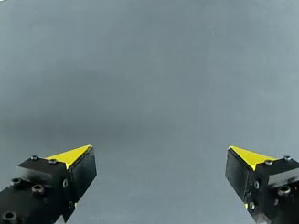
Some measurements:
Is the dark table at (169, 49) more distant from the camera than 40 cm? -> nope
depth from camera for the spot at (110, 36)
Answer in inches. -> Its depth is about 11.3 in.
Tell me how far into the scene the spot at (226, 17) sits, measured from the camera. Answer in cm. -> It's about 30.5 cm away.
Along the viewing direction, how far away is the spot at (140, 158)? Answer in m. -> That's 0.292 m.
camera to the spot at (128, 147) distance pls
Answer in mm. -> It's about 290 mm away.
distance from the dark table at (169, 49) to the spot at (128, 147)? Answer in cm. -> I get 16.7 cm.
